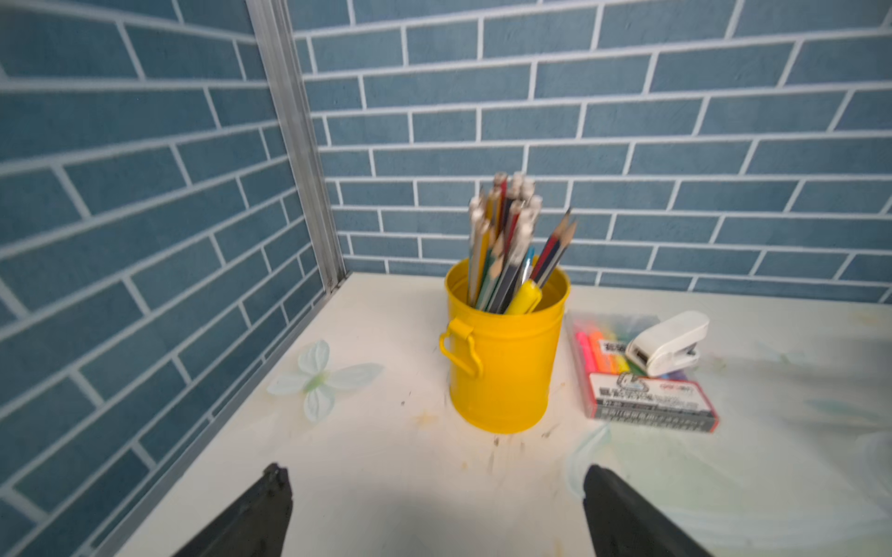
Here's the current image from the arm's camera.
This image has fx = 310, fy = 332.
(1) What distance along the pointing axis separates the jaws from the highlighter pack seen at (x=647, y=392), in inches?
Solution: 5.6 inches from the fingertips.
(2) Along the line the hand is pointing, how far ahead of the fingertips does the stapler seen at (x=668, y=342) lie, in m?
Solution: 0.161 metres from the fingertips.
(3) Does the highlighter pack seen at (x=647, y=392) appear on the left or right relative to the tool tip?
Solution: Looks like right.
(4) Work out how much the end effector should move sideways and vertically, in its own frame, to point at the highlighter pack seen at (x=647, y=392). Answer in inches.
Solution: Shift 7.1 inches right and 4.0 inches down.
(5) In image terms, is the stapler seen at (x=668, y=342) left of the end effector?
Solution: no
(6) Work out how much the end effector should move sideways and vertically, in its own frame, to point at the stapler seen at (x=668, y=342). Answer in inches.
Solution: It's 7.9 inches right and 2.6 inches down.
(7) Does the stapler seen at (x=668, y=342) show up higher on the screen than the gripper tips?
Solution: Yes.
